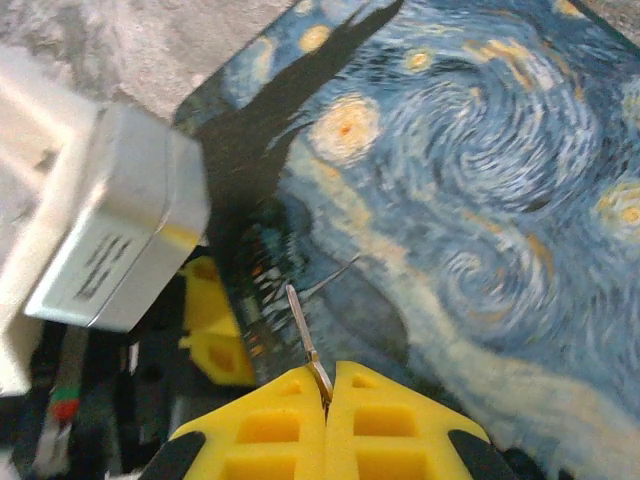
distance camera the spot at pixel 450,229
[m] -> 0.098 metres.
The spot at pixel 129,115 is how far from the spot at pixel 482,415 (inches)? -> About 4.2 inches, straight-line.
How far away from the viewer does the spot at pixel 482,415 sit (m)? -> The camera is 0.086 metres from the spot at pixel 482,415.
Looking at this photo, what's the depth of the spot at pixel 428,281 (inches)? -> About 3.8 inches from the camera.
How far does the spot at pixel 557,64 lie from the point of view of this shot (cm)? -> About 9.6 centimetres.
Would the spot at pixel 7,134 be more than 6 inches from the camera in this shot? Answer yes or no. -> no
